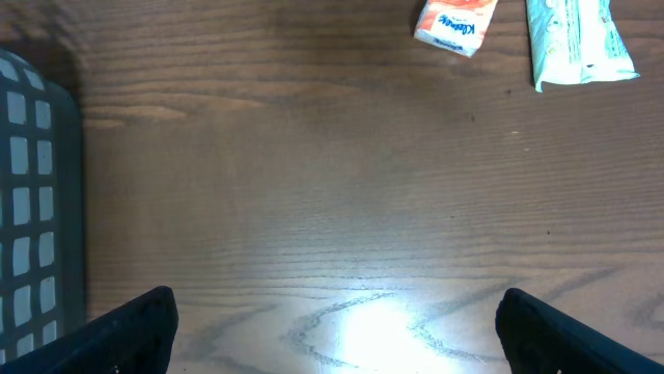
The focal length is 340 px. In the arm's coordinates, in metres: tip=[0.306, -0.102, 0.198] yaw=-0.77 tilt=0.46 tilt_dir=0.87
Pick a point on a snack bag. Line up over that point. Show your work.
Snack bag: at (452, 24)
Where the gripper would land: (342, 225)
Gap right in the picture ≈ 0.087 m
Gap up in the picture ≈ 0.166 m
Picture right, in the arm's axes = (cos(yaw), sin(yaw)) = (cos(-0.77), sin(-0.77)) = (0.718, -0.696)
Picture up, in the arm's axes = (-sin(yaw), cos(yaw)) = (0.696, 0.718)
Move = gap right * picture right + gap up * picture up = 0.087 * (0.718, -0.696) + 0.166 * (0.696, 0.718) = (0.178, 0.059) m
Target = tip + move = (0.306, -0.102) + (0.178, 0.059) = (0.484, -0.043) m
Distance to move = sqrt(0.178^2 + 0.059^2) = 0.188 m
Lined up before moving (within 0.02 m)? 0.188 >= 0.02, so no
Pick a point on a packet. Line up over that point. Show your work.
Packet: at (579, 51)
Where the gripper would land: (342, 225)
Gap right in the picture ≈ 0.192 m
Gap up in the picture ≈ 0.147 m
Picture right, in the arm's axes = (cos(yaw), sin(yaw)) = (cos(-0.77), sin(-0.77)) = (0.718, -0.696)
Picture up, in the arm's axes = (-sin(yaw), cos(yaw)) = (0.696, 0.718)
Move = gap right * picture right + gap up * picture up = 0.192 * (0.718, -0.696) + 0.147 * (0.696, 0.718) = (0.240, -0.028) m
Target = tip + move = (0.306, -0.102) + (0.240, -0.028) = (0.546, -0.130) m
Distance to move = sqrt(0.240^2 + (-0.028)^2) = 0.242 m
Lined up before moving (within 0.02 m)? 0.242 >= 0.02, so no
